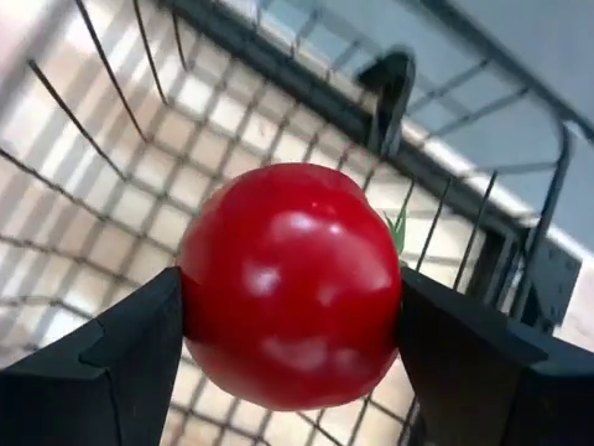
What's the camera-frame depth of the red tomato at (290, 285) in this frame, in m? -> 0.090 meters.
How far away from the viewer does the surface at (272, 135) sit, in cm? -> 28.3 centimeters.
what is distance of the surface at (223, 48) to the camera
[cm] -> 27.2 centimeters.
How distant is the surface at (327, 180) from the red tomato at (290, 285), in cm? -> 3.0 centimeters.
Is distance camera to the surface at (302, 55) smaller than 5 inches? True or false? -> False.
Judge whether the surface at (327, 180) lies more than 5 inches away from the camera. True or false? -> False.
